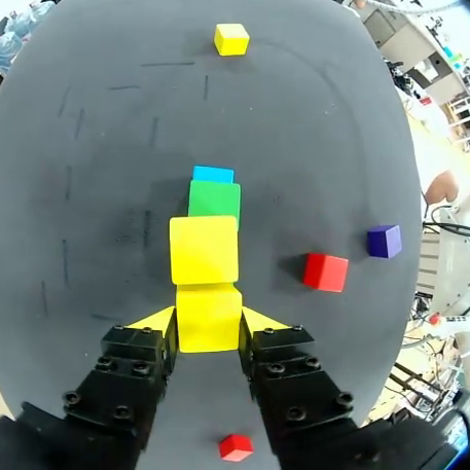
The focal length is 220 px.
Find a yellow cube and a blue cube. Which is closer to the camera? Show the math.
Yellow cube: at (203, 241), depth ≈ 9.7 cm
Blue cube: at (212, 174), depth ≈ 15.7 cm
Depths: 9.7 < 15.7
Closer to the camera: yellow cube
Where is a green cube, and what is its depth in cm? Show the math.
Position in the image: (212, 197)
Endpoints: (189, 200), (239, 205)
Apparent size = √((239 - 189)² + (205 - 200)²) = 50 px
Actual size ≈ 2.9 cm
Distance from the camera = focal length · actual size / apparent size = 220 · 2.9 / 50 = 12.8 cm
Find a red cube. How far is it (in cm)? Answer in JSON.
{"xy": [326, 269], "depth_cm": 16.1}
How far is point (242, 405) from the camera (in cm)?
18.2
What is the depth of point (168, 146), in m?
0.185
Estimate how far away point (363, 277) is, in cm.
19.5
